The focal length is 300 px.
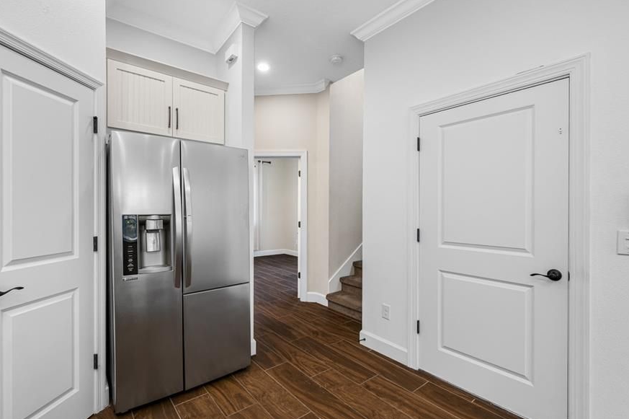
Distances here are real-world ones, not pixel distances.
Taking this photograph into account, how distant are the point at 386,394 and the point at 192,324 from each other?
1.45 metres

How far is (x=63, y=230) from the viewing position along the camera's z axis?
1.67m

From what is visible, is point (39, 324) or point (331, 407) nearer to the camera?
point (39, 324)

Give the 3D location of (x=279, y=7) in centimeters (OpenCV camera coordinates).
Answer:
(-30, -169, 252)

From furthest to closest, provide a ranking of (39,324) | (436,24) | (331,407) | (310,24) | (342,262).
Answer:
1. (342,262)
2. (310,24)
3. (436,24)
4. (331,407)
5. (39,324)

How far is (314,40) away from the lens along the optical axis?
10.0 feet

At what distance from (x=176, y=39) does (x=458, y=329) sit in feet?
11.5

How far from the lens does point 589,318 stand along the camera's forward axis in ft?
5.29

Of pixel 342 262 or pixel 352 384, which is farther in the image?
pixel 342 262

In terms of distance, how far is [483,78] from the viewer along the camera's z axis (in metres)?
2.05

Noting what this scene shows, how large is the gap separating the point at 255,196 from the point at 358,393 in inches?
250

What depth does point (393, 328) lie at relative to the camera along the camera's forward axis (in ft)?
8.60

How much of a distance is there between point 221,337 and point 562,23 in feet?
9.67

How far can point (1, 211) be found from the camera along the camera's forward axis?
138 cm

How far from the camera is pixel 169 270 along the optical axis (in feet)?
6.56

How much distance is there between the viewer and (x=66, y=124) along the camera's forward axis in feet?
5.52

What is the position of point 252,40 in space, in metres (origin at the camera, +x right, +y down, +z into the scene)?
(-0.55, -1.50, 2.66)

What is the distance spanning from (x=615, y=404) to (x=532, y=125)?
5.03 ft

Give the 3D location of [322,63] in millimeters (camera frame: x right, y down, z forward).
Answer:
(90, -1715, 3548)

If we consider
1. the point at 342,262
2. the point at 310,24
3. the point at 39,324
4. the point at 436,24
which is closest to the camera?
the point at 39,324

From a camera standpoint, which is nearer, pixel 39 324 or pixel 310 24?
pixel 39 324

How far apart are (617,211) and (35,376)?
3.09 m

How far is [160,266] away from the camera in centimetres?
202
